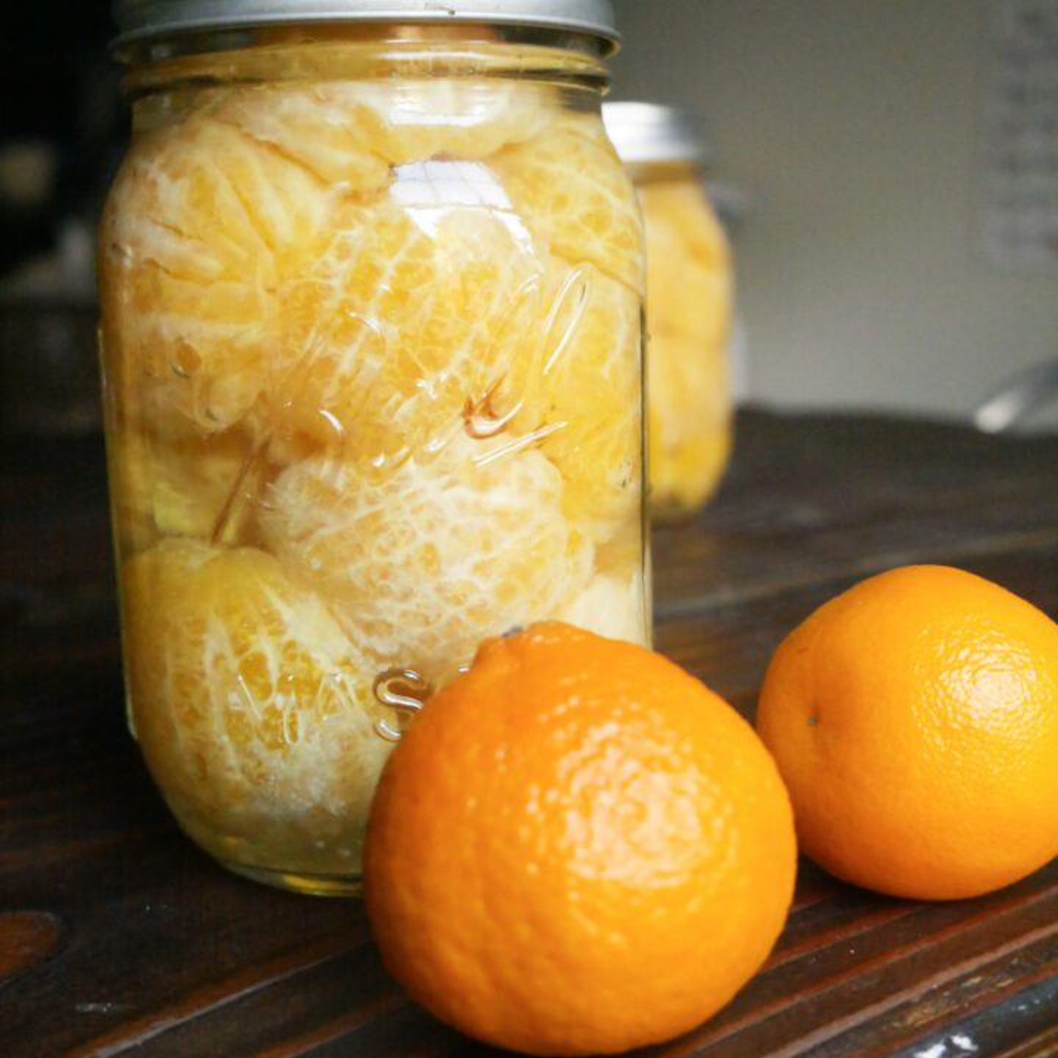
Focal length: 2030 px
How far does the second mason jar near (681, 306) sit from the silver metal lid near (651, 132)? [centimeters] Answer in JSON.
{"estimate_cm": 7.3}
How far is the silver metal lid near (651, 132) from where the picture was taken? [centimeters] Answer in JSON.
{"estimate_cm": 82.3}
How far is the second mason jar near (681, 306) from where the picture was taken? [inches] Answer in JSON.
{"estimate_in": 33.3}
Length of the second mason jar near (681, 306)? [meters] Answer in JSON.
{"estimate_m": 0.169}
